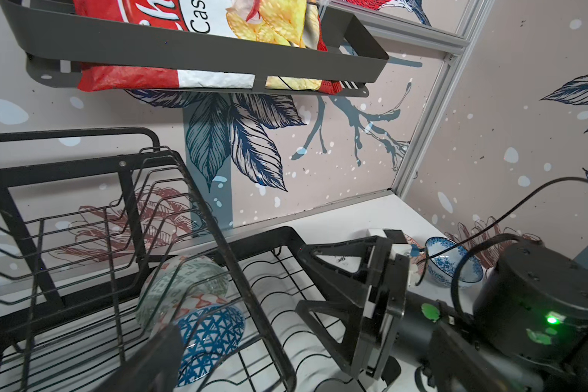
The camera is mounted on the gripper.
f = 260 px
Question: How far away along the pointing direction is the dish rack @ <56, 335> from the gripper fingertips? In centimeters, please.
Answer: About 15.9 centimeters

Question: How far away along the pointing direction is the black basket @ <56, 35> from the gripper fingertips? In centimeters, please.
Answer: About 15.8 centimeters

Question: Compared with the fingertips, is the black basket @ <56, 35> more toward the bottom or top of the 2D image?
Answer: Top

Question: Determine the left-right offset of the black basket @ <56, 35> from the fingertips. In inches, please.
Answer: Left: 7.1 inches

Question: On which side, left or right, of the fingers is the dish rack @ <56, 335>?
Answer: Left

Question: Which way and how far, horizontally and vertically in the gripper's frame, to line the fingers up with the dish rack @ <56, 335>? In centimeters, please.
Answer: Left: 31.8 centimeters, then down: 21.9 centimeters

